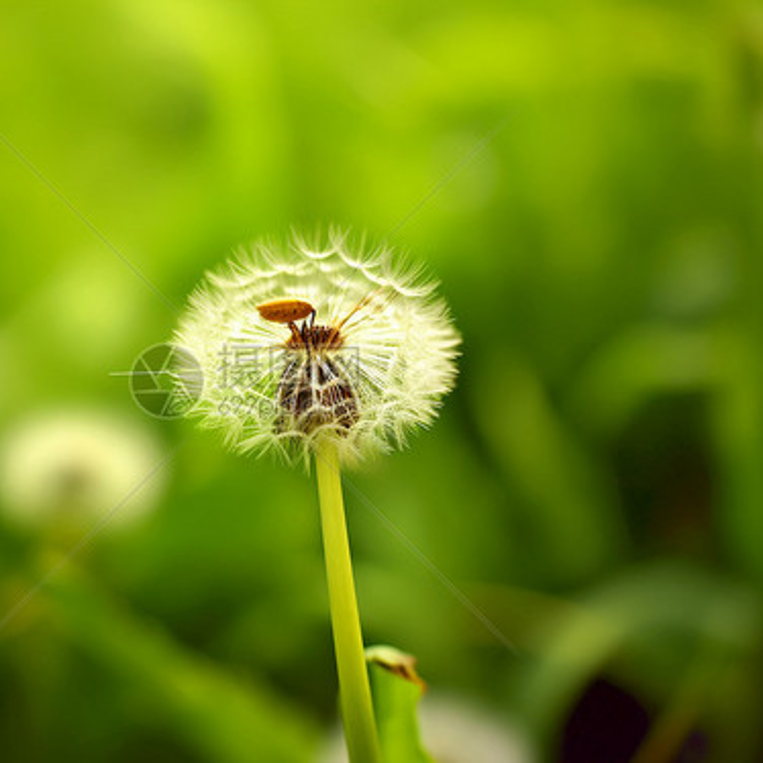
A string stretched from the white dandelion puff at (319, 349) to the surface at (327, 329) would measure 0.4 cm.
In camera coordinates, the white dandelion puff at (319, 349) has a depth of 22.5 cm.
Looking through the camera, the surface at (288, 431) is about 21.5 cm away.
Going straight from the surface at (288, 431) to the surface at (239, 364) covers 2.0 cm.
The camera is separated from the surface at (231, 358) by 23.1 cm.
